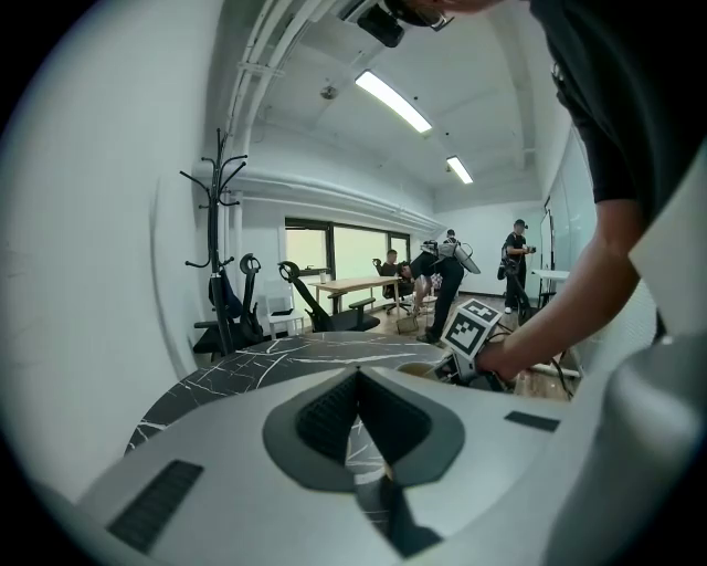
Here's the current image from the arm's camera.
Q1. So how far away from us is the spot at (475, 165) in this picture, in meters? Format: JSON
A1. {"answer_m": 2.928}

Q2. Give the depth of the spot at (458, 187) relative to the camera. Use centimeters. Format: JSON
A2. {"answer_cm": 390.7}

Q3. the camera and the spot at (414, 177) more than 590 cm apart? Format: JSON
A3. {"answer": false}

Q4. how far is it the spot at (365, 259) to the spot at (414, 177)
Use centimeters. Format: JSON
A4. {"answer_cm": 271.2}

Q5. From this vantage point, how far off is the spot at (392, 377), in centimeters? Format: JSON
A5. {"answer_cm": 8.8}

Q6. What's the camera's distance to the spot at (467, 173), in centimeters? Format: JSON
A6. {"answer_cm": 257.9}

